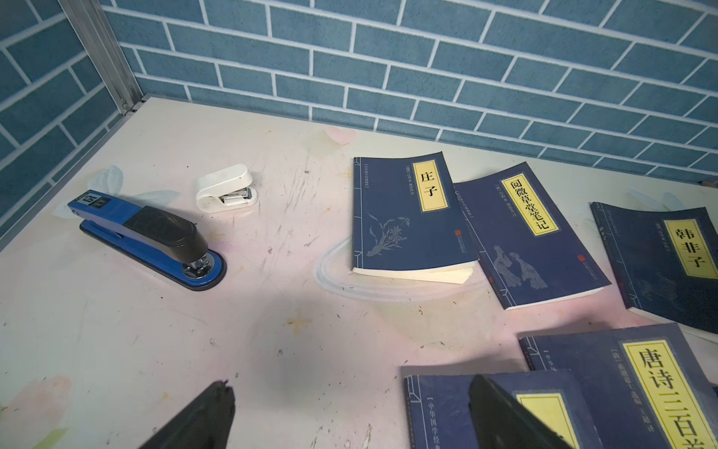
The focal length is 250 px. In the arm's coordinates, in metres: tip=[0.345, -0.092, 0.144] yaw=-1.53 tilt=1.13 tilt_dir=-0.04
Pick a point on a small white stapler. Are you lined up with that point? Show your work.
Small white stapler: at (225, 192)
Going straight down, the gripper lands at: (323, 416)
Gap right in the picture ≈ -0.123 m
Gap up in the picture ≈ 0.194 m
Picture right, in the arm's axes = (cos(yaw), sin(yaw)) = (cos(-1.53), sin(-1.53)) = (0.041, -0.999)
Picture up, in the arm's axes = (-sin(yaw), cos(yaw)) = (0.999, 0.041)
Move = gap right × picture right + gap up × picture up = -0.123 × (0.041, -0.999) + 0.194 × (0.999, 0.041) = (0.189, 0.131) m
Target = tip + move = (0.345, -0.092) + (0.189, 0.131) = (0.534, 0.039) m
Distance to move = √(0.189² + 0.131²) = 0.230 m
Lined up (within 0.02 m)? 0.230 ≥ 0.02, so no
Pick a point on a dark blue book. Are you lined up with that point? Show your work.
Dark blue book: at (537, 262)
Going straight down, the gripper lands at: (323, 416)
Gap right in the picture ≈ 0.246 m
Gap up in the picture ≈ 0.144 m
Picture right, in the arm's axes = (cos(yaw), sin(yaw)) = (cos(-1.53), sin(-1.53)) = (0.041, -0.999)
Picture up, in the arm's axes = (-sin(yaw), cos(yaw)) = (0.999, 0.041)
Move = gap right × picture right + gap up × picture up = 0.246 × (0.041, -0.999) + 0.144 × (0.999, 0.041) = (0.154, -0.240) m
Target = tip + move = (0.345, -0.092) + (0.154, -0.240) = (0.499, -0.332) m
Distance to move = √(0.154² + (-0.240)²) = 0.285 m
Lined up (within 0.02 m)? 0.285 ≥ 0.02, so no
